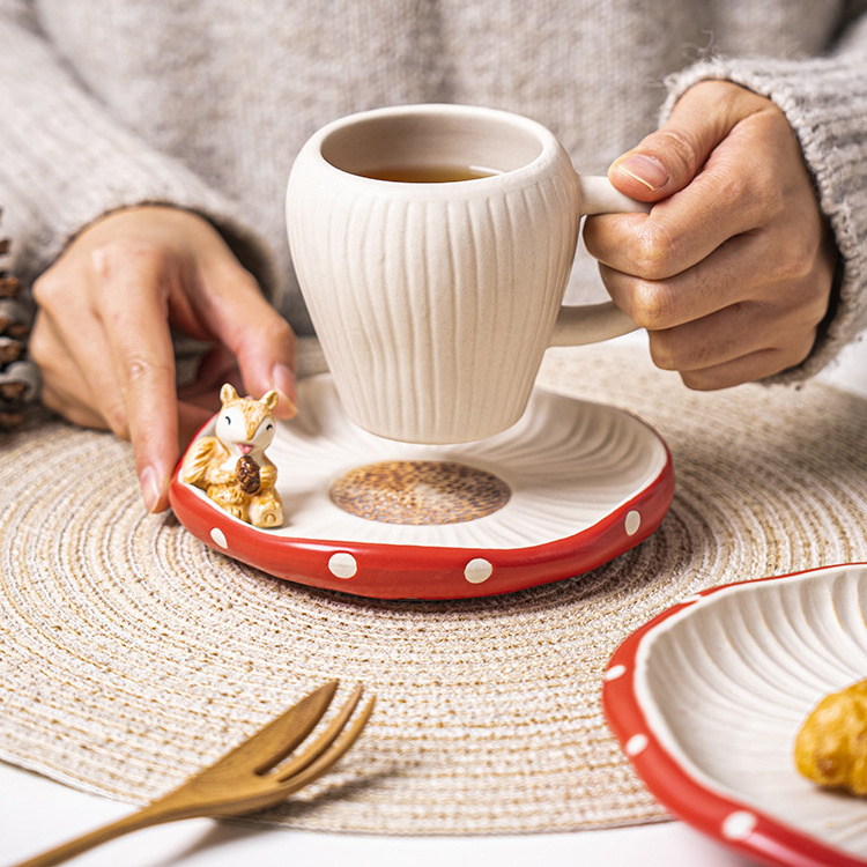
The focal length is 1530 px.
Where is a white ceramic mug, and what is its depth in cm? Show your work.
Location: (443, 264)
Opposite edges: (429, 104), (457, 441)
Size in pixels = √((457 - 429)² + (441 - 104)²) = 338 px
Real size ≈ 9.7 cm
Depth = focal length · real size / size in pixels = 1530 · 9.7 / 338 = 43.9 cm
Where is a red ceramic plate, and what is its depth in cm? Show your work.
Location: (493, 553)
Opposite edges: (184, 525), (673, 487)
Size in pixels = √((673 - 184)² + (525 - 487)²) = 490 px
Real size ≈ 15.0 cm
Depth = focal length · real size / size in pixels = 1530 · 15.0 / 490 = 46.8 cm
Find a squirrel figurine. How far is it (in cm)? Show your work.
Location: (238, 460)
Opposite edges: (230, 385), (244, 520)
Size in pixels = √((244 - 230)² + (520 - 385)²) = 136 px
Real size ≈ 4.1 cm
Depth = focal length · real size / size in pixels = 1530 · 4.1 / 136 = 46.1 cm
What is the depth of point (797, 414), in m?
0.579
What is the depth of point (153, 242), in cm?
55.0
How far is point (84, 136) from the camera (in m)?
0.638
